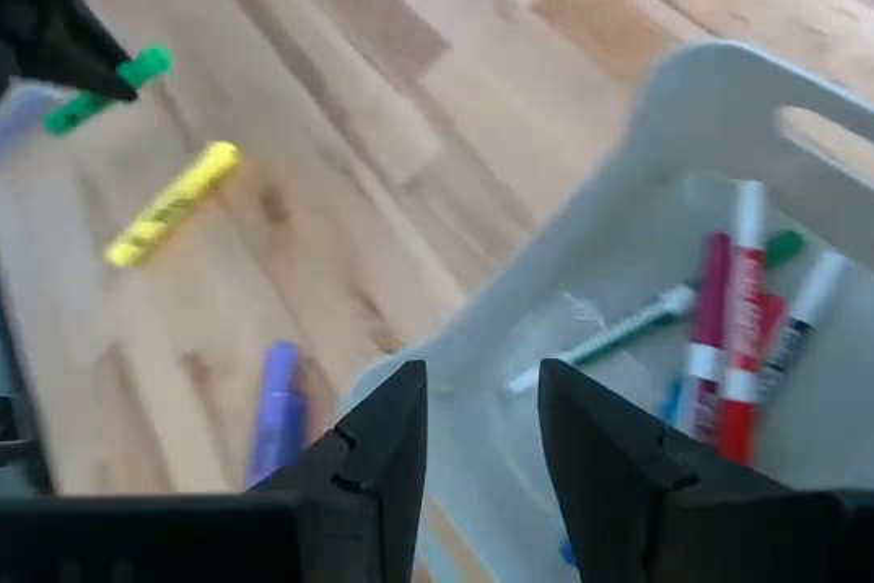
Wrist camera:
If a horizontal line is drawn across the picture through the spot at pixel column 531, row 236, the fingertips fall below it.
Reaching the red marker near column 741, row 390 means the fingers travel 104mm to the right, 49mm down and 77mm forward.
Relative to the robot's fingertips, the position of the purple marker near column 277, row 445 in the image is lower.
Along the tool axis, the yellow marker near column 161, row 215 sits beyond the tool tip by 271mm.
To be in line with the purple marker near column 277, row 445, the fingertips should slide 100mm to the left.
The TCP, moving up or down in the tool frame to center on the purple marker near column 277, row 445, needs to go 126mm down.
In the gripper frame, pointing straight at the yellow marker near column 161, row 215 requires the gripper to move down.
